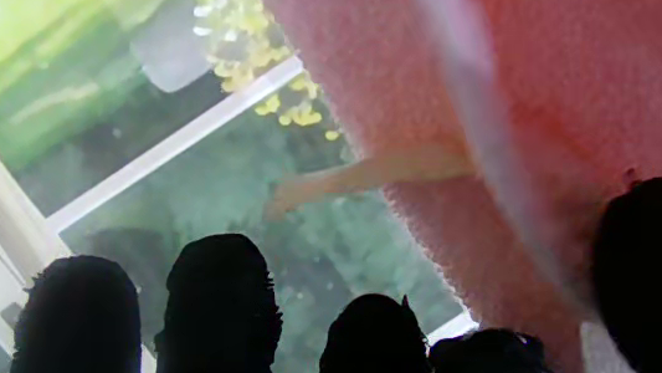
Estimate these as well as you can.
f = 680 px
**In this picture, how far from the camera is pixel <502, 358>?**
Approximately 3.9 inches.

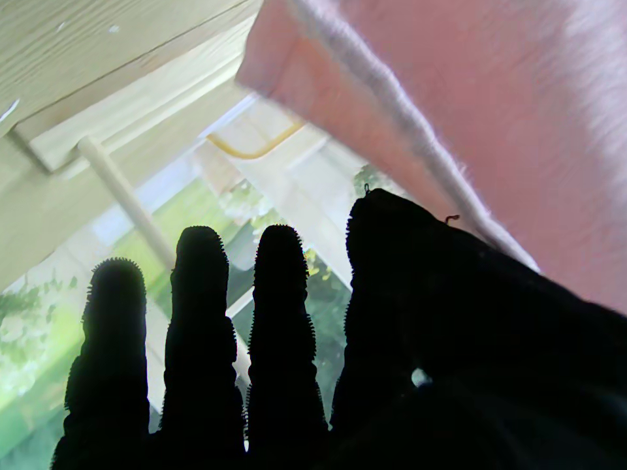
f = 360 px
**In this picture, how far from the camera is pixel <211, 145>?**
Approximately 20.6 inches.

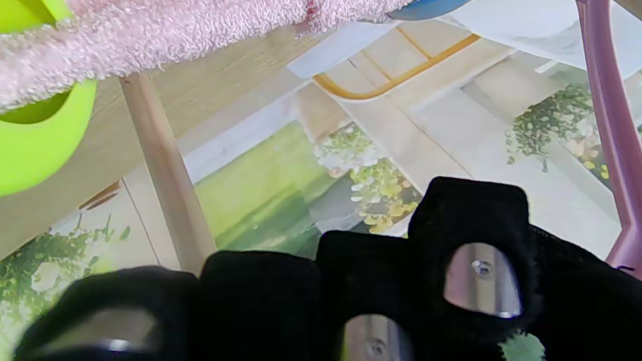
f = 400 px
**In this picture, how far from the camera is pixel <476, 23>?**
Approximately 18.0 inches.

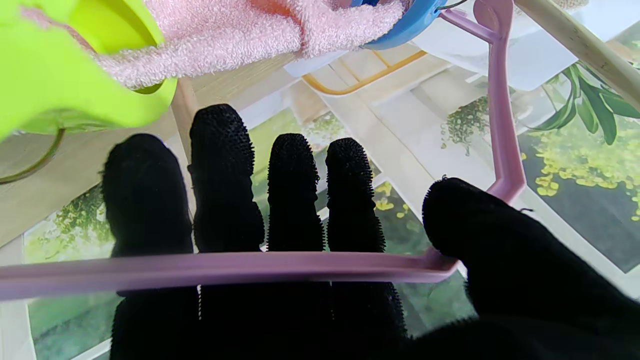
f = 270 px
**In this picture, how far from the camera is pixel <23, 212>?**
Approximately 14.8 inches.

